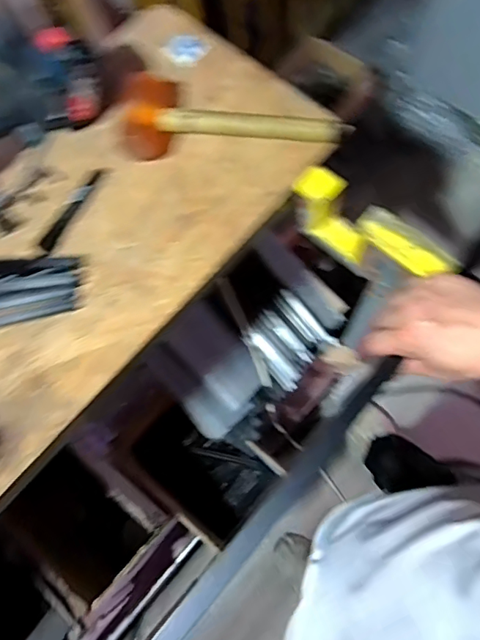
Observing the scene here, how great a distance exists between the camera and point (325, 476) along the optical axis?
1.421 metres

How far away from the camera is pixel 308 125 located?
0.669 meters

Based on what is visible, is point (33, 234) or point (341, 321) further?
point (341, 321)

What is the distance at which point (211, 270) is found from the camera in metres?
0.652

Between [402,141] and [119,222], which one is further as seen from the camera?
[402,141]

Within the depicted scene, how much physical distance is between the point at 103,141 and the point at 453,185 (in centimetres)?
132.1

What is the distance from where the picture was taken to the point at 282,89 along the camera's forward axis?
0.720m

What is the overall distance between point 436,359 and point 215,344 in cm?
60.5

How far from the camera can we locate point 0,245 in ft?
2.181

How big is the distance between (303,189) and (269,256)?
38.3 centimetres

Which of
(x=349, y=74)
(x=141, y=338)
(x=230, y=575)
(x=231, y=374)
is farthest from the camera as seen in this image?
(x=349, y=74)

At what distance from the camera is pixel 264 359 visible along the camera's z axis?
3.358 feet

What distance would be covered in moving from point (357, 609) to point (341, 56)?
1.571 meters

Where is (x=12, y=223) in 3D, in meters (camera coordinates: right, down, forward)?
(-0.302, -0.129, 0.673)

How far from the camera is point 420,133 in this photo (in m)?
1.684

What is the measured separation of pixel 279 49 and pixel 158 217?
3.823ft

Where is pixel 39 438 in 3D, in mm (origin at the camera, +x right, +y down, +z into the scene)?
(-230, 136, 589)

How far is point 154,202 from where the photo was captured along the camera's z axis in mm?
675

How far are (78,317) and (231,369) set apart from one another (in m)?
0.422

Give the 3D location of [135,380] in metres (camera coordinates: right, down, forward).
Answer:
(-0.249, 0.144, 1.221)

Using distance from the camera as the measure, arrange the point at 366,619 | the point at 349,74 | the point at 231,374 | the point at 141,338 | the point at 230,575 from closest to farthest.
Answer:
the point at 366,619
the point at 141,338
the point at 231,374
the point at 230,575
the point at 349,74

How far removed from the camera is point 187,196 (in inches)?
26.64

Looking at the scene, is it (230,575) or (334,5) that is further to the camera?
(334,5)
